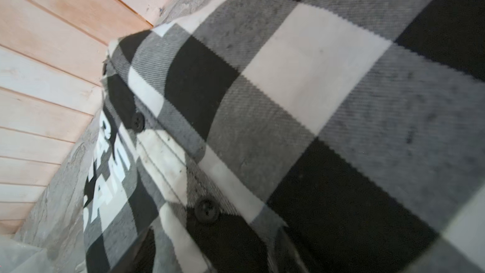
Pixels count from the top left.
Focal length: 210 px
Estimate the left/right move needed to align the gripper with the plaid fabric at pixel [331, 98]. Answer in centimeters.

4.6 cm right, roughly.

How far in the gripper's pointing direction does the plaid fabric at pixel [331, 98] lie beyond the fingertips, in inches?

Still 0.7 in.

